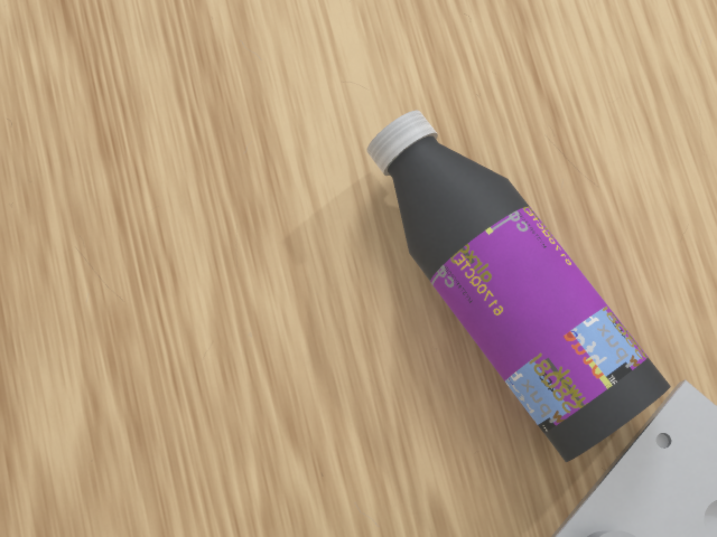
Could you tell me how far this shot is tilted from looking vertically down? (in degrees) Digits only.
14
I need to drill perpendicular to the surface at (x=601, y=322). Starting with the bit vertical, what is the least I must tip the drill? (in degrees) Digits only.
33
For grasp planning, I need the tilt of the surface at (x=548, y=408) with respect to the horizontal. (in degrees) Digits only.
59
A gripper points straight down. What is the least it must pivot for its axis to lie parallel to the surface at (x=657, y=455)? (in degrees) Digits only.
90
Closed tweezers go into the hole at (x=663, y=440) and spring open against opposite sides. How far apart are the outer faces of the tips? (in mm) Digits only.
7
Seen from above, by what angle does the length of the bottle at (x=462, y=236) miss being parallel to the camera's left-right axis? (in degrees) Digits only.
54
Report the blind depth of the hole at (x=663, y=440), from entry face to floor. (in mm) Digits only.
4
